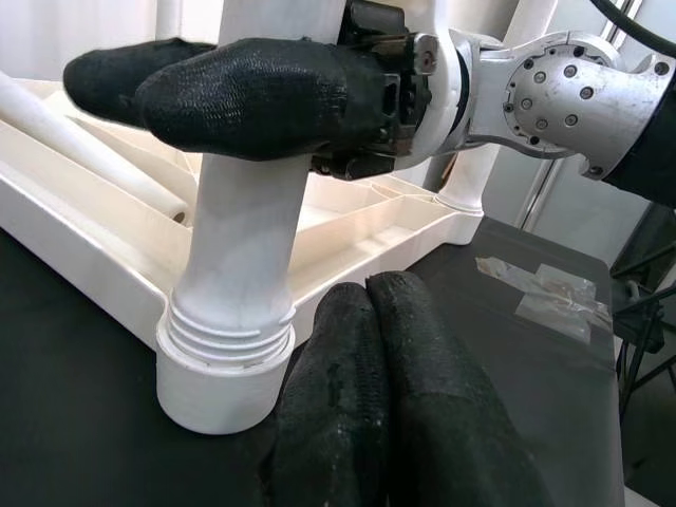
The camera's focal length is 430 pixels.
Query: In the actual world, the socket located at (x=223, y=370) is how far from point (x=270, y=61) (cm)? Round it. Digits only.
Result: 11
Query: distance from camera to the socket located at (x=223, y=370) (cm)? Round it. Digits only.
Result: 16
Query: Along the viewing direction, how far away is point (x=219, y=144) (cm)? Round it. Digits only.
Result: 9
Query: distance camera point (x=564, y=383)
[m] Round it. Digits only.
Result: 0.29
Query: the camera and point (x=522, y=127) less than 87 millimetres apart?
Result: No.
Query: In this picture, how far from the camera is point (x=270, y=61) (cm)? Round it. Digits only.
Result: 9
